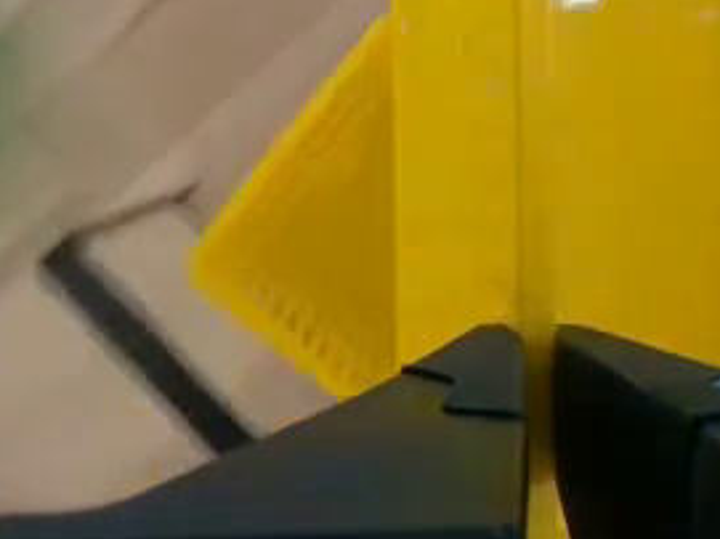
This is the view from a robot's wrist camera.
nearest pick (pixel (522, 67), pixel (394, 481)): Pixel (394, 481)
pixel (692, 513)-pixel (694, 335) closer to camera: Pixel (692, 513)
pixel (211, 351) farther than pixel (612, 481) by: 317 millimeters
pixel (27, 455) depth value: 397 millimeters
3D distance between pixel (692, 513) and pixel (612, 481): 9 millimeters
pixel (522, 67) to pixel (394, 481) straight line: 66 millimeters
